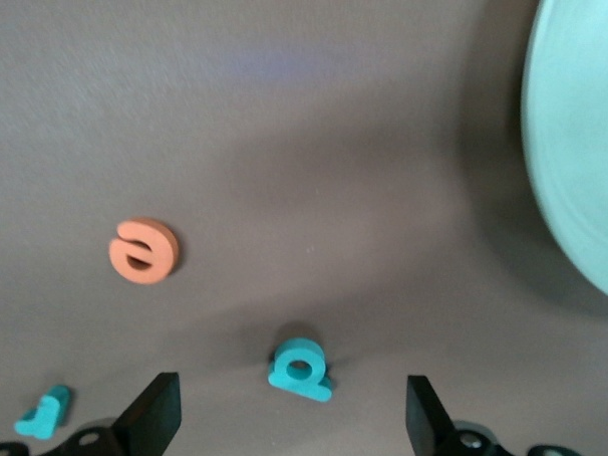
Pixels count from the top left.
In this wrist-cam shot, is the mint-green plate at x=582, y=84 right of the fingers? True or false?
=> True
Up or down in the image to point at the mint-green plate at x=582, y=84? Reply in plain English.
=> Looks like up.
